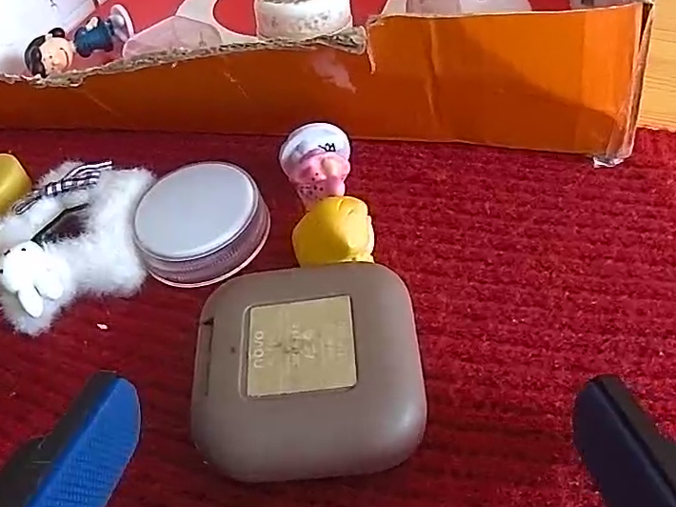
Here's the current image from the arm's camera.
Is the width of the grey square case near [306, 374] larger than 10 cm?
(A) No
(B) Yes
(A)
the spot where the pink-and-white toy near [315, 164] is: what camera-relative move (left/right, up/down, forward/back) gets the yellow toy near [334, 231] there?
left: 0.6 cm, up: 1.8 cm, forward: 1.7 cm
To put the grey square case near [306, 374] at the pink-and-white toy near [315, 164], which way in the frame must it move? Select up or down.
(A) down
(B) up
(B)
